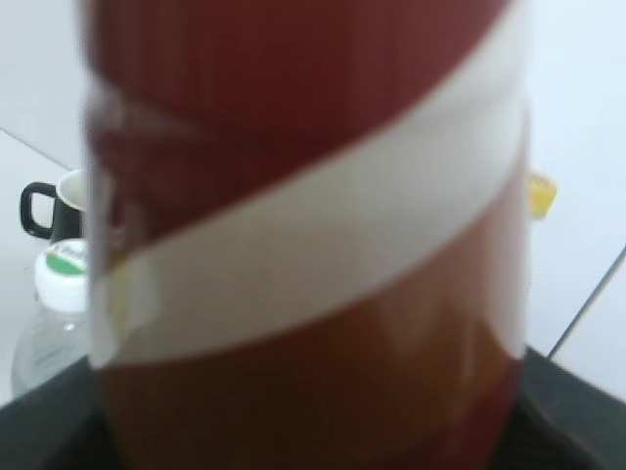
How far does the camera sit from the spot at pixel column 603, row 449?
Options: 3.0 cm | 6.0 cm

6.0 cm

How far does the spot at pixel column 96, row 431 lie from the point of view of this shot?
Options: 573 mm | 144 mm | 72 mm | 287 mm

72 mm

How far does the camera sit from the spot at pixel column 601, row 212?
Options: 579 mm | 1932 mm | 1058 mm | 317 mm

317 mm

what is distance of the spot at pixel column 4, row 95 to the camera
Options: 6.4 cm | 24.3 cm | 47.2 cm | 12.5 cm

47.2 cm

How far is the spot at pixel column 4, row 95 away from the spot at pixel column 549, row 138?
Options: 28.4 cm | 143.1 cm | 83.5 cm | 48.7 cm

48.7 cm

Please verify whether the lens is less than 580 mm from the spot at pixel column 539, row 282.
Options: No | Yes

Yes

